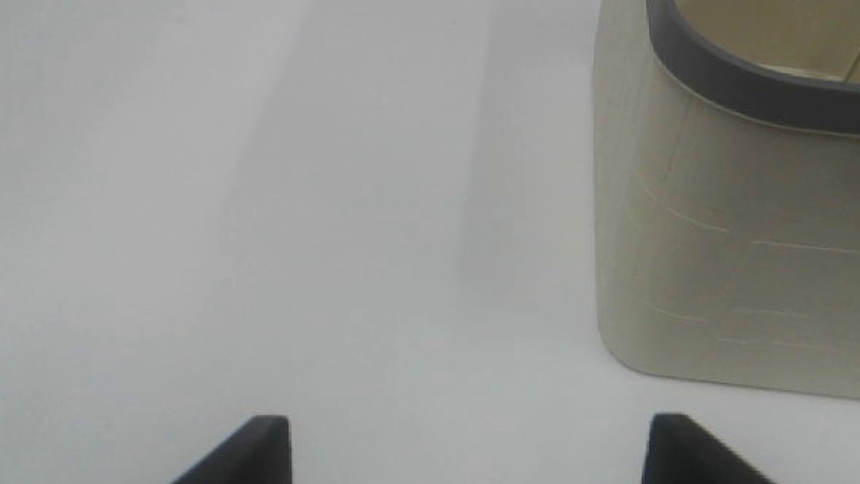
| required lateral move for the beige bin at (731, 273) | Right |
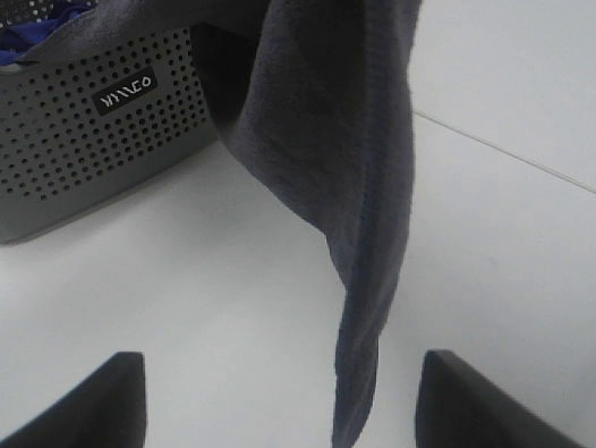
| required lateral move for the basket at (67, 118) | Left |
